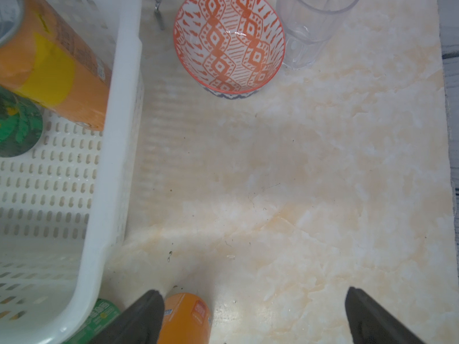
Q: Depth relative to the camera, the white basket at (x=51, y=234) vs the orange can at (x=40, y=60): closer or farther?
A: Farther
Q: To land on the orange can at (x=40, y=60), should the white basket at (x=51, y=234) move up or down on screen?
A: Up
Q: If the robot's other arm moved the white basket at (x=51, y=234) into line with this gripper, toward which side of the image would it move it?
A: Right
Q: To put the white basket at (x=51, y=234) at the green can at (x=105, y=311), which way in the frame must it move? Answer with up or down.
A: Down
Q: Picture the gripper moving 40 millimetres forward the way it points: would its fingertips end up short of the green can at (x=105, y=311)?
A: Yes
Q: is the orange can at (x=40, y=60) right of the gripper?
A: No
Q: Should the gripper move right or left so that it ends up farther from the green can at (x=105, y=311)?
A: Right
